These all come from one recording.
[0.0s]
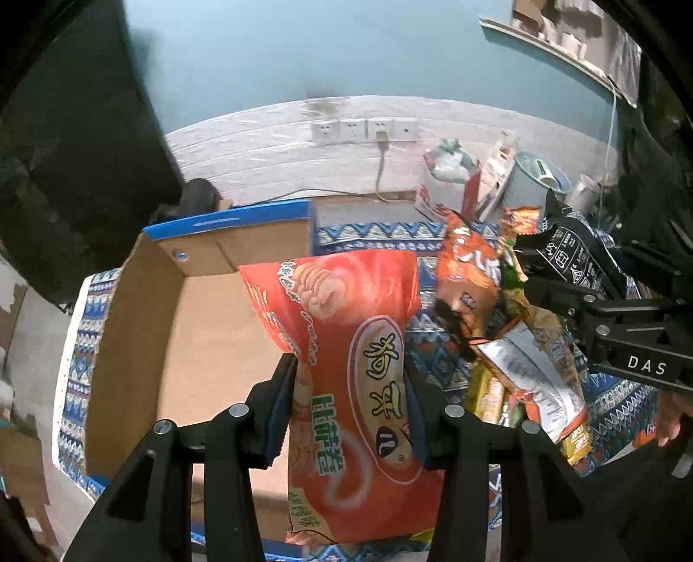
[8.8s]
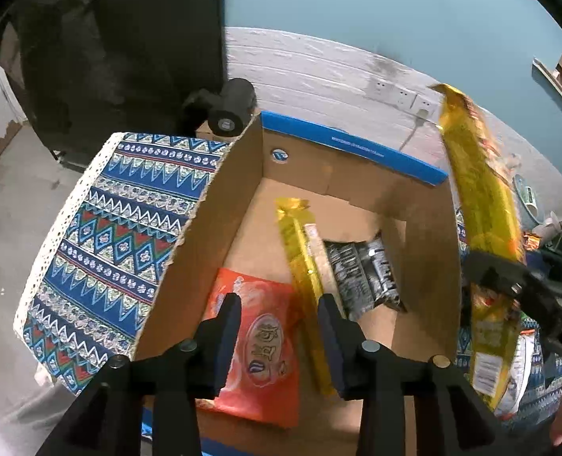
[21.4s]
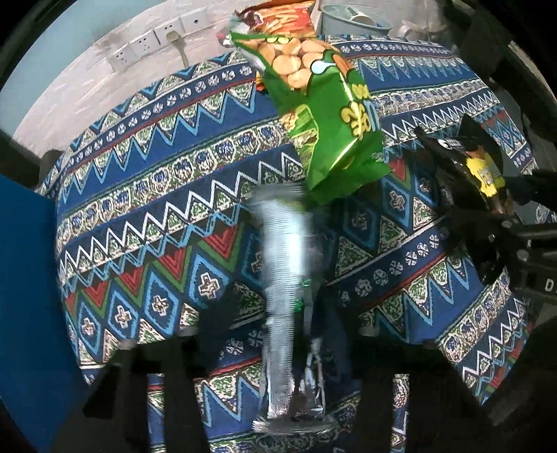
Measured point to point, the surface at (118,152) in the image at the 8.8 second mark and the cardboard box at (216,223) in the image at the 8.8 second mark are 28.6 centimetres apart.
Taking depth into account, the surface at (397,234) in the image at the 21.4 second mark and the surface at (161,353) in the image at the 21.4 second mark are 15.4 centimetres apart.
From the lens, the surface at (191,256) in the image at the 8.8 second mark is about 18.6 centimetres away.
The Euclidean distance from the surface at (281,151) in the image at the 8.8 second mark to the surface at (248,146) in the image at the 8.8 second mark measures 5.5 centimetres.
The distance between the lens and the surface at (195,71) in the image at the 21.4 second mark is 14.8 centimetres.
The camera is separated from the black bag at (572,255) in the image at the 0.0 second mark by 10.7 centimetres.
